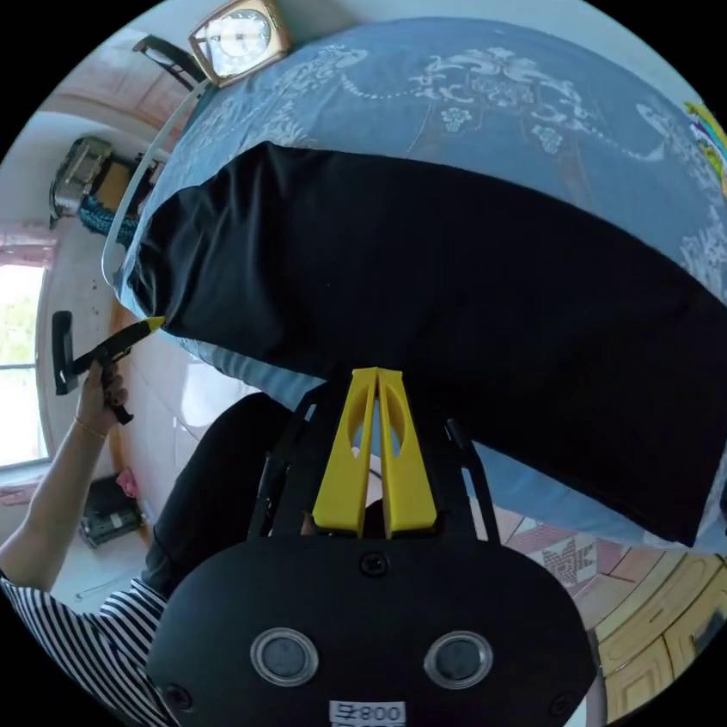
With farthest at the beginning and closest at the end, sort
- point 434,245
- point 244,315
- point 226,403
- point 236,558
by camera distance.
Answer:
point 226,403 → point 244,315 → point 434,245 → point 236,558

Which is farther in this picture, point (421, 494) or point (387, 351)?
point (387, 351)

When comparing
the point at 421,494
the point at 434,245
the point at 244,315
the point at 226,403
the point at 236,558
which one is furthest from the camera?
the point at 226,403

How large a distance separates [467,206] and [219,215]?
0.353 meters

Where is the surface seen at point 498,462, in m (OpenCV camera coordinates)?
(0.118, 0.086, 0.179)

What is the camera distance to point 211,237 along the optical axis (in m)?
0.313

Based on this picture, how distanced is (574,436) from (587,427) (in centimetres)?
1.5

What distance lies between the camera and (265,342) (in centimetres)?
25.6

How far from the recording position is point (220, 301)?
11.54 inches

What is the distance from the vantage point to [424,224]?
0.624 feet

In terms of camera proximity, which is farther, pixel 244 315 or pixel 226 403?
pixel 226 403

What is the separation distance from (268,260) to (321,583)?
29.3cm

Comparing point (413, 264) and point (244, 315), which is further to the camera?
point (244, 315)

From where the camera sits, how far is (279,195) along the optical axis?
254 mm

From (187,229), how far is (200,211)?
4.7 cm

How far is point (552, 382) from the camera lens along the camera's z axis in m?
0.162

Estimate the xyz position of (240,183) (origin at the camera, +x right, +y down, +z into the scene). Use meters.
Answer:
(-0.186, -0.269, 0.279)

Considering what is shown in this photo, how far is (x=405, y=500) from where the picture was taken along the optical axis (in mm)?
62

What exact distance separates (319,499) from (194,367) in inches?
61.69

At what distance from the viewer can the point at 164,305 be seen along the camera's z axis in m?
0.350

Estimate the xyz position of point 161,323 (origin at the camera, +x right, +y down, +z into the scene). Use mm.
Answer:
(-348, -74, 332)

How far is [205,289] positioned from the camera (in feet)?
1.022

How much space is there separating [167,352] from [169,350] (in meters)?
0.049
